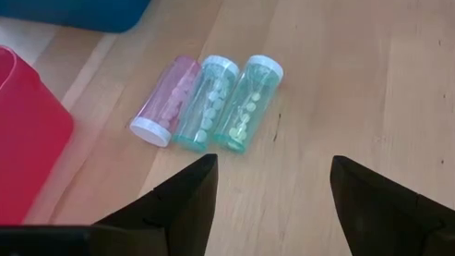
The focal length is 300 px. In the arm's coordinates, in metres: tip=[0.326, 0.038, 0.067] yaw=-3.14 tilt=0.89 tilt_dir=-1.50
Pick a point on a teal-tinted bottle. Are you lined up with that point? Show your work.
Teal-tinted bottle: pixel (260, 78)
Where the gripper would land, going straight down: (277, 220)
Offset right in the image ≈ -0.007 m
Offset up in the image ≈ 0.087 m
Image right, in the arm's axes = (cos(yaw), sin(yaw)) = (cos(-3.14), sin(-3.14)) = (-1.000, -0.002)
Image up, in the arm's axes = (-sin(yaw), cos(yaw)) = (0.002, -1.000)
Move = offset right × image right + offset up × image up = -0.007 × (-1.000, -0.002) + 0.087 × (0.002, -1.000) = (0.007, -0.087) m
Goal = tip + move = (0.326, 0.038) + (0.007, -0.087) = (0.333, -0.049) m
Length of the move = √(0.007² + (-0.087)²) = 0.087 m
Lined up (within 0.02 m)? 0.087 ≥ 0.02, so no
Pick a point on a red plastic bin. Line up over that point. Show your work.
Red plastic bin: pixel (10, 120)
Where the gripper would land, going straight down: (277, 220)
Offset right in the image ≈ -0.145 m
Offset up in the image ≈ 0.044 m
Image right, in the arm's axes = (cos(yaw), sin(yaw)) = (cos(-3.14), sin(-3.14)) = (-1.000, -0.002)
Image up, in the arm's axes = (-sin(yaw), cos(yaw)) = (0.002, -1.000)
Move = offset right × image right + offset up × image up = -0.145 × (-1.000, -0.002) + 0.044 × (0.002, -1.000) = (0.145, -0.044) m
Goal = tip + move = (0.326, 0.038) + (0.145, -0.044) = (0.471, -0.006) m
Length of the move = √(0.145² + (-0.044)²) = 0.152 m
Lined up to begin with (within 0.02 m)? 0.152 ≥ 0.02, so no
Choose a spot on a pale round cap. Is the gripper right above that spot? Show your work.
Pale round cap: pixel (146, 128)
Where the gripper would land, going straight down: (277, 220)
Offset right in the image ≈ -0.079 m
Offset up in the image ≈ 0.051 m
Image right, in the arm's axes = (cos(yaw), sin(yaw)) = (cos(-3.14), sin(-3.14)) = (-1.000, -0.002)
Image up, in the arm's axes = (-sin(yaw), cos(yaw)) = (0.002, -1.000)
Move = offset right × image right + offset up × image up = -0.079 × (-1.000, -0.002) + 0.051 × (0.002, -1.000) = (0.079, -0.051) m
Goal = tip + move = (0.326, 0.038) + (0.079, -0.051) = (0.405, -0.013) m
Length of the move = √(0.079² + (-0.051)²) = 0.094 m
Lined up (within 0.02 m)? 0.094 ≥ 0.02, so no
